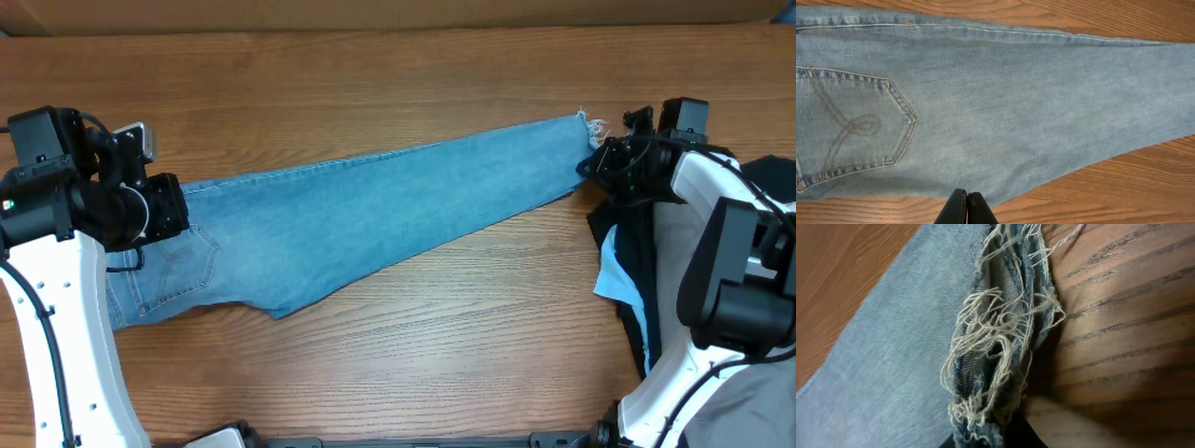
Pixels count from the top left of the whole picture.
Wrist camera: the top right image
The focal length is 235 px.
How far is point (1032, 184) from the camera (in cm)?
35.8
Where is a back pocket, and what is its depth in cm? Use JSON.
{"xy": [838, 124], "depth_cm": 28.8}
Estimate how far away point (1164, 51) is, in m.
0.405
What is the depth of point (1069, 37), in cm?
35.8
